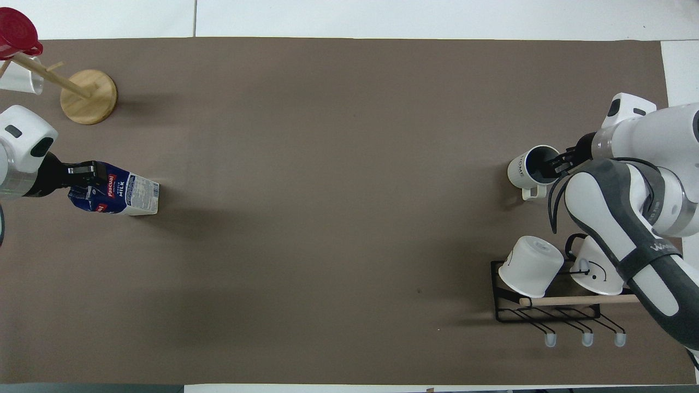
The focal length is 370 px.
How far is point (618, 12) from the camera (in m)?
0.910
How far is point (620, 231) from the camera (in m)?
0.453
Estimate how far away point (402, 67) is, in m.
0.889
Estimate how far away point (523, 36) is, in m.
0.904
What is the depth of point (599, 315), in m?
0.819
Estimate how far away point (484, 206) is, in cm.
85.1
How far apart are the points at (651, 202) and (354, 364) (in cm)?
62.1
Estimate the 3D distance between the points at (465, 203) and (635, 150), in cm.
36.0
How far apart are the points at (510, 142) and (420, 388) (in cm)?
59.1
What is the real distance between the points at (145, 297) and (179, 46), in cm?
58.7
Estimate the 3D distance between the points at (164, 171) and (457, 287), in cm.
71.6
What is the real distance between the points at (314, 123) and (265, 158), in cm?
14.2
